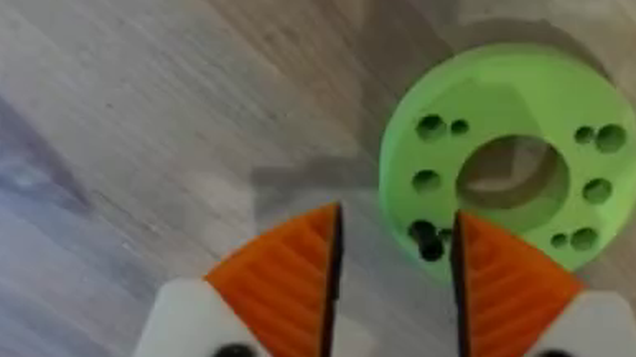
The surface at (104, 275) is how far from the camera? 25.0 centimetres
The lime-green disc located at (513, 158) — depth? 20.8 centimetres
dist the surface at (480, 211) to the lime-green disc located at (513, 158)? 2.2 centimetres
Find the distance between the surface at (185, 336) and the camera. 15.0 centimetres
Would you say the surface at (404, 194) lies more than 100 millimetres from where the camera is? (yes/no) yes
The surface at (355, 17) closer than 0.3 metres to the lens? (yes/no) yes
